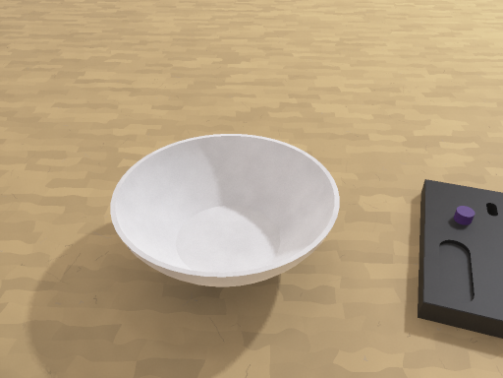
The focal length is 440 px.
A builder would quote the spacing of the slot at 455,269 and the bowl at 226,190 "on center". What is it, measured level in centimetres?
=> 15.2
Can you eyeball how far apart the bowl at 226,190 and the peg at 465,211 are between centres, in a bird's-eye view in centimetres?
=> 17.1
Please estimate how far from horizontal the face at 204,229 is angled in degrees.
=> 0
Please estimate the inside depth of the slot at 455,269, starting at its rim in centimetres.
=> 0.3
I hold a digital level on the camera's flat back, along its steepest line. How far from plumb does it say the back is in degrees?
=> 37
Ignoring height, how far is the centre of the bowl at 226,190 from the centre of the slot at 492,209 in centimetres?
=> 19.9
